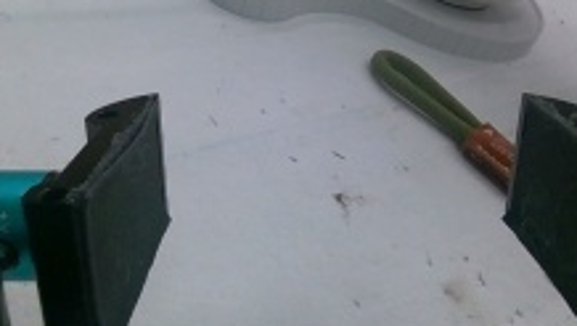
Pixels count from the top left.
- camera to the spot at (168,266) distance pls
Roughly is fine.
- 175 millimetres
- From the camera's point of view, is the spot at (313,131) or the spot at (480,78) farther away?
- the spot at (480,78)
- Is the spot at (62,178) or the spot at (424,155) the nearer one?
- the spot at (62,178)
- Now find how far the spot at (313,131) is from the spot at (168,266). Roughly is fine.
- 94 millimetres
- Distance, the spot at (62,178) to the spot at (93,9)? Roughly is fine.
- 200 millimetres
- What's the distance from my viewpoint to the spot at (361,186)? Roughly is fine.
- 228 millimetres
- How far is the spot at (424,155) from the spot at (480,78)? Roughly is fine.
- 96 millimetres
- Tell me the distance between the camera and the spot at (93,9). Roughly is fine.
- 253 millimetres
